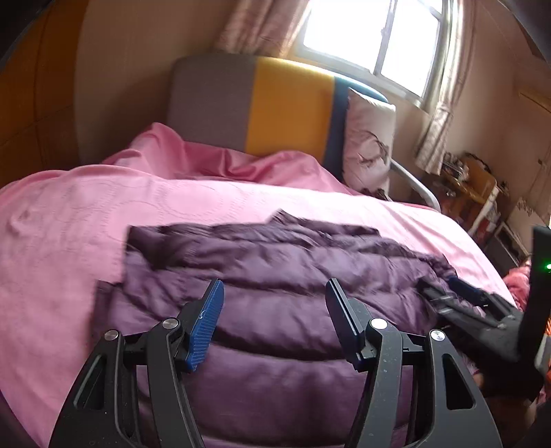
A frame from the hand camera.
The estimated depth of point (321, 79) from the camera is 30.1 in.
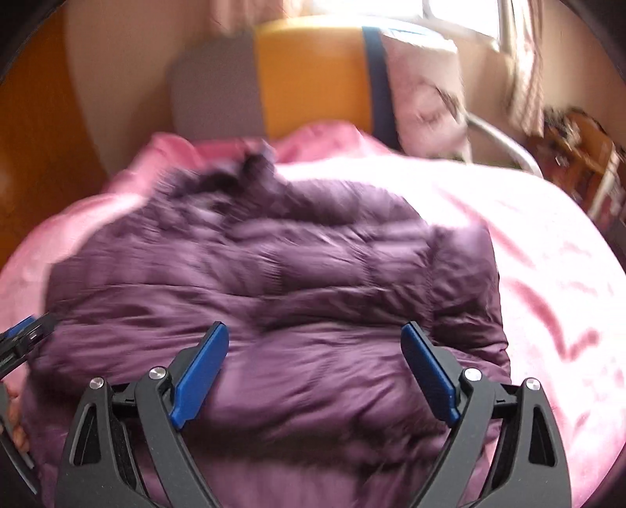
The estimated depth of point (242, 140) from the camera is 27.8 in.
